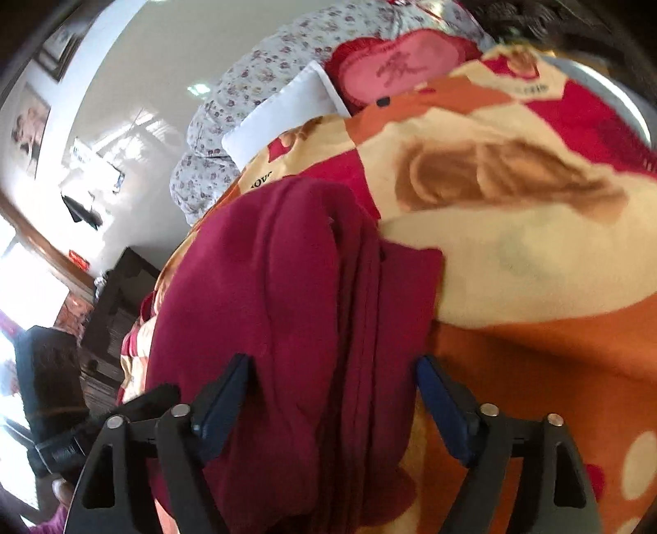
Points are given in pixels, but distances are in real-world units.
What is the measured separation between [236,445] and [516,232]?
0.605 ft

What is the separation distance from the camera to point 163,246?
4.898 ft

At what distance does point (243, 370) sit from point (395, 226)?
0.129 metres

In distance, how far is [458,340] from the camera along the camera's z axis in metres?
0.123

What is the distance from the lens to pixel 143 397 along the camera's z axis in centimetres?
11.1

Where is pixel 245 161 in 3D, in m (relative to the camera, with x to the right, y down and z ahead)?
(-0.259, -0.398, 0.673)

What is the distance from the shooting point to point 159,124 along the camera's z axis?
2.774 feet

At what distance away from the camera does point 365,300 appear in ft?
0.404

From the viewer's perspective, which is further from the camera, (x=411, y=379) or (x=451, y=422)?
(x=411, y=379)

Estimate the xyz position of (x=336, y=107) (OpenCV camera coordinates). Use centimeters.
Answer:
(1.8, -50.3, 55.8)

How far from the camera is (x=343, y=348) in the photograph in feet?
0.377

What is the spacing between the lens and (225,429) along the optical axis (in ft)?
0.256

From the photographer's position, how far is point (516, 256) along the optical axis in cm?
11.2

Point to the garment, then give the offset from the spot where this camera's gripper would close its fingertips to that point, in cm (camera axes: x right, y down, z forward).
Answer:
(267,287), offset (-3.1, -3.8, -1.1)

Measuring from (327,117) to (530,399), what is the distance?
0.533 m

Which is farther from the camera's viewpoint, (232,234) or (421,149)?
(421,149)

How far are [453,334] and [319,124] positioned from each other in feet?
1.457
